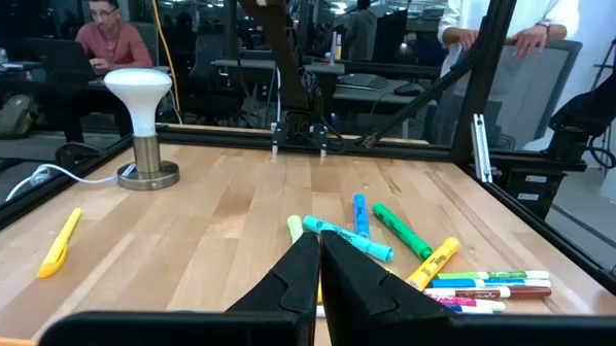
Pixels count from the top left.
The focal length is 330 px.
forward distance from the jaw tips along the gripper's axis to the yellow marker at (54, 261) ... 20.3 cm
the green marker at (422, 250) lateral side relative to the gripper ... right
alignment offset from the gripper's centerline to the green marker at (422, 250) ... 15.3 cm right, 15.6 cm down
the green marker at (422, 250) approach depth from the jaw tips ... 26.2 cm
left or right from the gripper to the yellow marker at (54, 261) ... left
